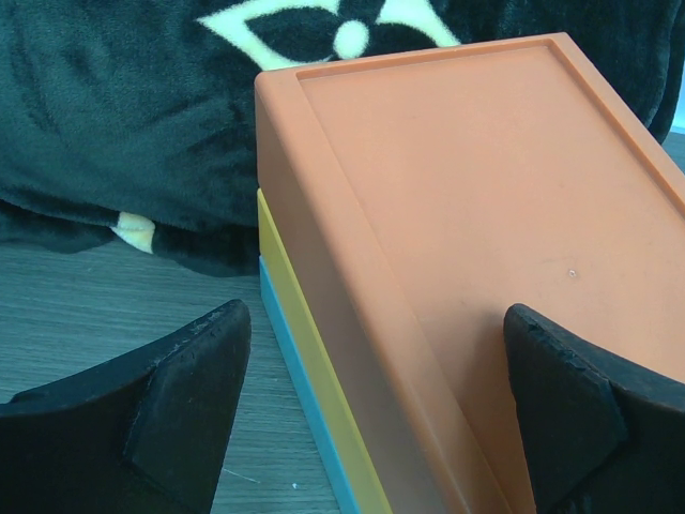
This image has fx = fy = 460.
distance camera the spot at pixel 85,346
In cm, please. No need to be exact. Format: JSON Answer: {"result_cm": 33}
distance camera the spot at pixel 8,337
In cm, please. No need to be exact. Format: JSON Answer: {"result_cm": 33}
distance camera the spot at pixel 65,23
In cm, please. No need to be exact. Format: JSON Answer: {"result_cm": 25}
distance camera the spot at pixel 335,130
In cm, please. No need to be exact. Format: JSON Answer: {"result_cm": 17}
